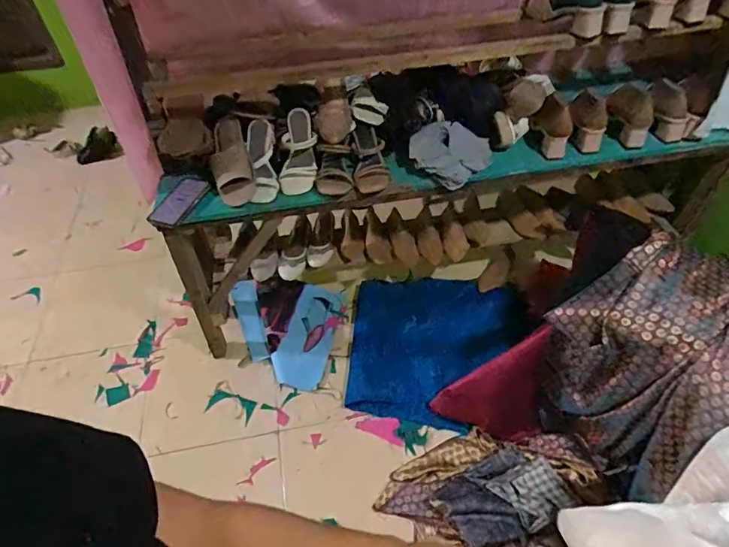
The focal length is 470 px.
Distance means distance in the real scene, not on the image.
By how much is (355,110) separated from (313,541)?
3.274ft

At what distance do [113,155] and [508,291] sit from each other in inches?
77.24

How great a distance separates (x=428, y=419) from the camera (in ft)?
4.54

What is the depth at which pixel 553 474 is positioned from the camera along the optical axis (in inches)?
45.38

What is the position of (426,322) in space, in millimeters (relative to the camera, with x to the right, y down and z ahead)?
(224, 178, 1705)

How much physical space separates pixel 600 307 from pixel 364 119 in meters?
0.71

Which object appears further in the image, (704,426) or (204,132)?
(204,132)

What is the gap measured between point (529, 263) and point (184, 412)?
4.128 ft

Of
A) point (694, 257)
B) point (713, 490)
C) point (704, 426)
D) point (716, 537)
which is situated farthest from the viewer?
point (694, 257)

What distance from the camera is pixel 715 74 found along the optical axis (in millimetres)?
1230

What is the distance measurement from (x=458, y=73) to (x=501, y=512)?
1.10 m

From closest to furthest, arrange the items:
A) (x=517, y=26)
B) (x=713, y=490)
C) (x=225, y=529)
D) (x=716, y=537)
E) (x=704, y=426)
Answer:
(x=225, y=529)
(x=716, y=537)
(x=713, y=490)
(x=704, y=426)
(x=517, y=26)

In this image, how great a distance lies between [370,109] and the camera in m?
1.22

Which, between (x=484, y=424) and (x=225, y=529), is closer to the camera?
(x=225, y=529)

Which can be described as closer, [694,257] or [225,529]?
[225,529]

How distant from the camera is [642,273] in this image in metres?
0.99

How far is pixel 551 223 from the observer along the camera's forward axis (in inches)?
62.38

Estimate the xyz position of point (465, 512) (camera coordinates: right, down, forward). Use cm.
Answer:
(25.4, 60.1, 118.5)

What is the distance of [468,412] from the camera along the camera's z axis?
52.01 inches

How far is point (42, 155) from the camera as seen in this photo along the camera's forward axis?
2.42m

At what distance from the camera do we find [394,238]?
1624 mm

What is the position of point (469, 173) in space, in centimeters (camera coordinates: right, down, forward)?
(25.3, -24.0, 113.8)

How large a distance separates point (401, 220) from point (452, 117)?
48.6cm
